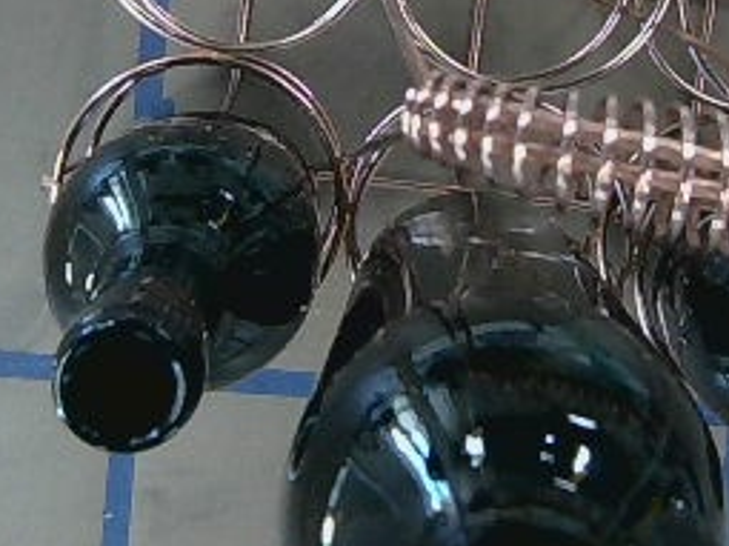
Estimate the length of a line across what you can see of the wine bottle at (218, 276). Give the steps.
Real size ≈ 6.9 cm
Endpoints: (46, 292), (316, 268)
Size in the image = √((316 - 46)² + (292 - 268)²) = 271 px
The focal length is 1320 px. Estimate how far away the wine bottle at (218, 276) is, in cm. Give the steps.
Depth = focal length × real size / size in the image = 1320 × 6.9 / 271 = 33.6 cm
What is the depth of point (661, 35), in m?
0.507
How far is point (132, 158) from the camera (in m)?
0.331
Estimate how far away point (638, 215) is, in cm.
18.9
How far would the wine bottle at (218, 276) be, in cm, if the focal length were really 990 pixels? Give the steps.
Depth = focal length × real size / size in the image = 990 × 6.9 / 271 = 25.2 cm
